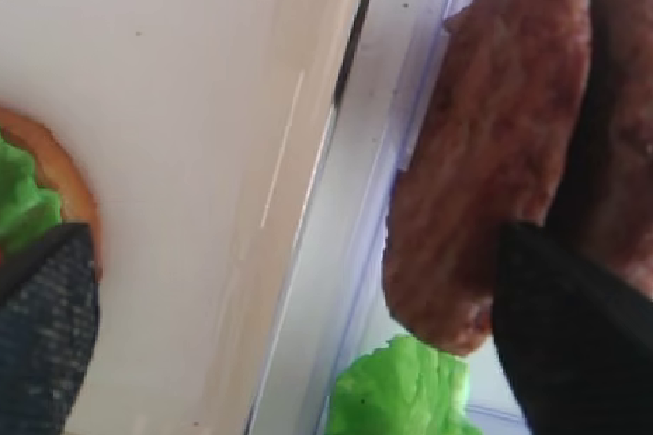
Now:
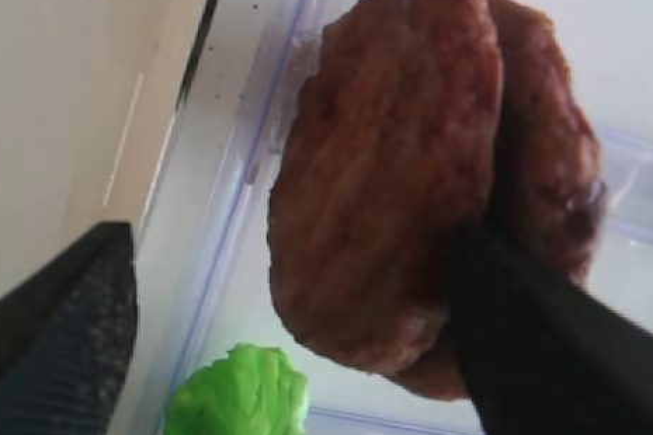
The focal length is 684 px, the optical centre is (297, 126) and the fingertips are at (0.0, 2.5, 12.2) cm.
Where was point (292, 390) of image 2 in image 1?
[452, 376]
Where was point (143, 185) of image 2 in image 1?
[300, 192]
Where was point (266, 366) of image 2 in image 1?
[425, 356]
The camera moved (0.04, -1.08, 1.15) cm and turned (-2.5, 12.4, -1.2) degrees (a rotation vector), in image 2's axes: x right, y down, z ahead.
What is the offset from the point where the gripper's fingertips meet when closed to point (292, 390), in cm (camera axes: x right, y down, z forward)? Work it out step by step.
Same point in image 1: (452, 376)
Lens distortion: small
Corrected for the turn = (452, 376) rotated by (2.5, -12.4, 1.2) degrees = (296, 339)
Parallax in y = 339 - 390 = -51 px
Pixels from centre = 339 - 126 = 213 px
Depth = (focal length * move down - pixels from centre * move ahead) / parallax = (684 * (-1.08) - 213 * 1.15) / (-51) = (-738.72 - 244.95) / (-51) = -983.67 / (-51) = 19.3 cm
Right of the camera = (x - centre x) * depth / focal length = (292 - 297) * 19.3 / 684 = -0.1 cm
Down from the camera = (y - centre y) * depth / focal length = (390 - 126) * 19.3 / 684 = 7.4 cm
Offset = (right, down, depth) - fingertips = (-0.1, 7.4, 19.3) - (0.0, 2.5, 12.2) = (-0.1, 4.9, 7.1) cm
Between the fingers? no
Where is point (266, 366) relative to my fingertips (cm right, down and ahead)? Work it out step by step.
Same point in image 1: (425, 356)
Lens distortion: small
Corrected for the turn = (425, 356) rotated by (2.5, -12.4, 1.2) degrees = (270, 321)
Parallax in y = 321 - 366 = -45 px
Pixels from centre = 321 - 126 = 195 px
Depth = (focal length * move down - pixels from centre * move ahead) / parallax = (684 * (-1.08) - 195 * 1.15) / (-45) = (-738.72 - 224.25) / (-45) = -962.97 / (-45) = 21.4 cm
Right of the camera = (x - centre x) * depth / focal length = (266 - 297) * 21.4 / 684 = -1.0 cm
Down from the camera = (y - centre y) * depth / focal length = (366 - 126) * 21.4 / 684 = 7.5 cm
Offset = (right, down, depth) - fingertips = (-1.0, 7.5, 21.4) - (0.0, 2.5, 12.2) = (-1.0, 5.0, 9.2) cm
Between the fingers? no
